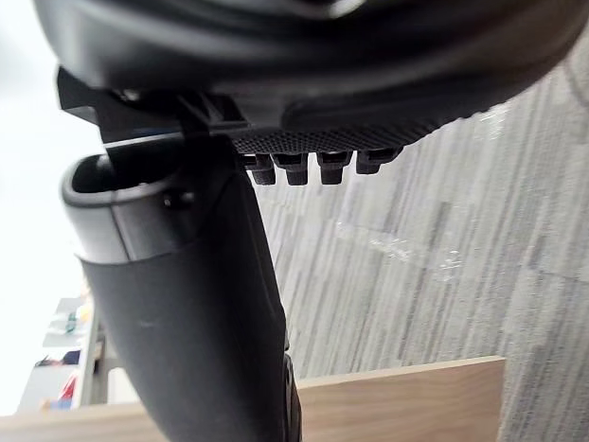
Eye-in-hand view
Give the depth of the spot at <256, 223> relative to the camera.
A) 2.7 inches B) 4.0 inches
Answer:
A
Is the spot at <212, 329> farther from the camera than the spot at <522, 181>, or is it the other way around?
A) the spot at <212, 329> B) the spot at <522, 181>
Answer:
B
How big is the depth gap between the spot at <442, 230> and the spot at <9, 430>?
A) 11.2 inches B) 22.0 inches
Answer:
B
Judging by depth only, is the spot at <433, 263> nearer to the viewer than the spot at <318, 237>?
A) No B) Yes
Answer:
B
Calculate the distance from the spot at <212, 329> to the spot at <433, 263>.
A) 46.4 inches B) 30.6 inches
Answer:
B
